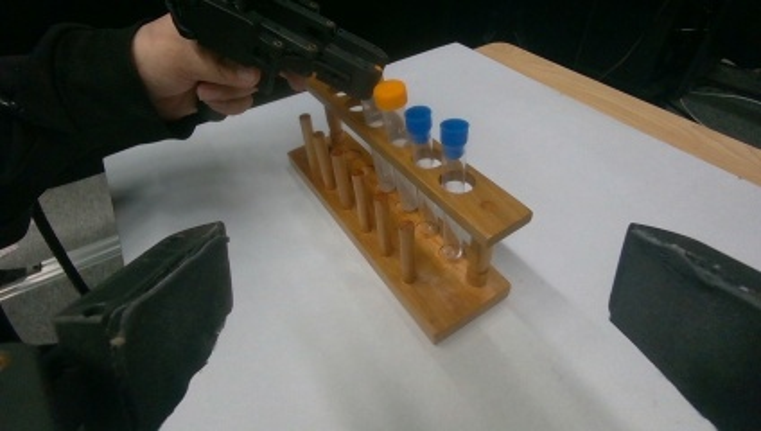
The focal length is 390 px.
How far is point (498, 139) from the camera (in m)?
0.416
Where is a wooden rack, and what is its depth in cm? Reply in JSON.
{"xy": [446, 290], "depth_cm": 27.0}
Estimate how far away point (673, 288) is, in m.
0.070
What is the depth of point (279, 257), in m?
0.317
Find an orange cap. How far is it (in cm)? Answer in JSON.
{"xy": [390, 94], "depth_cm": 24.5}
